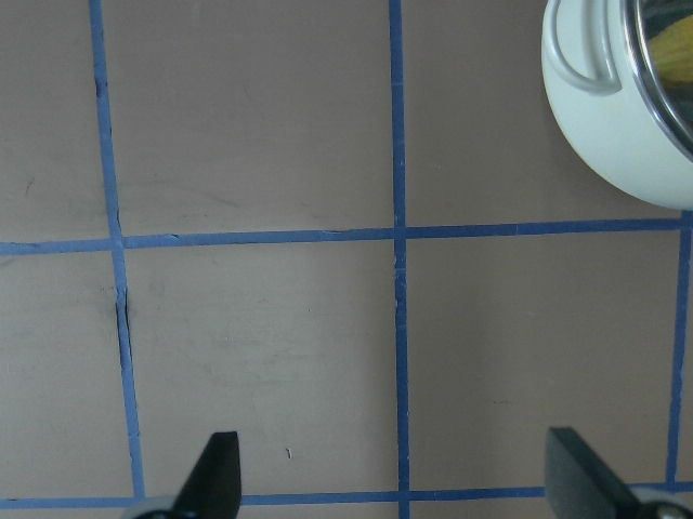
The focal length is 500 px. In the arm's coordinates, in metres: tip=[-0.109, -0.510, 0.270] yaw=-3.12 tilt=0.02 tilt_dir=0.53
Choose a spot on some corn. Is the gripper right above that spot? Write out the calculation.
Corn: at (672, 45)
Where the gripper would land: (370, 291)
Error right in the picture: about 0.191 m
Error up in the picture: about 0.174 m
Picture right, in the arm's axes = (cos(yaw), sin(yaw)) = (cos(-3.12), sin(-3.12)) = (-1.000, -0.022)
Picture up, in the arm's axes = (-sin(yaw), cos(yaw)) = (0.022, -1.000)
Move = error right * picture right + error up * picture up = 0.191 * (-1.000, -0.022) + 0.174 * (0.022, -1.000) = (-0.187, -0.178) m
New position = tip + move = (-0.109, -0.510) + (-0.187, -0.178) = (-0.296, -0.688) m
Length of the move = sqrt((-0.187)^2 + (-0.178)^2) = 0.258 m
Lined up (within 0.02 m)? 0.258 >= 0.02, so no
